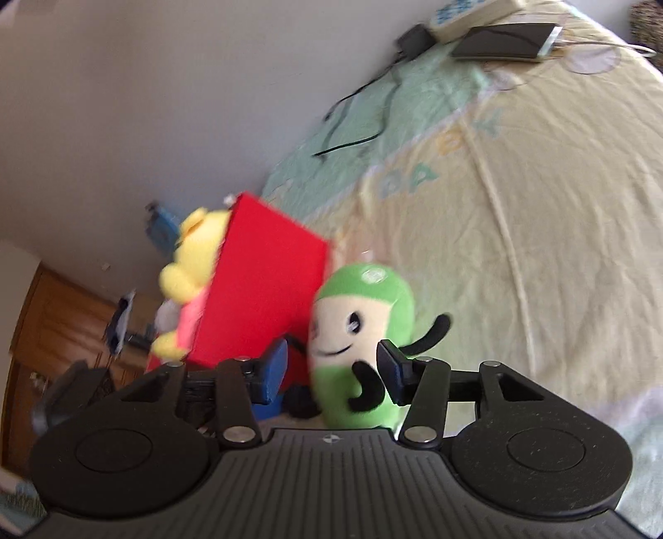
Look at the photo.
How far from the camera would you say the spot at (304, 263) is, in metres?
0.358 m

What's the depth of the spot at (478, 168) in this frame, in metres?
0.246 m

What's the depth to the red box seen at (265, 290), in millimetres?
308 mm

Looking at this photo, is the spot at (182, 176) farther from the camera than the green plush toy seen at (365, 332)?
yes

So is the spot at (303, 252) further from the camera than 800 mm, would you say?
no

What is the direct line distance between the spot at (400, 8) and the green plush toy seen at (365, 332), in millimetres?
567 mm

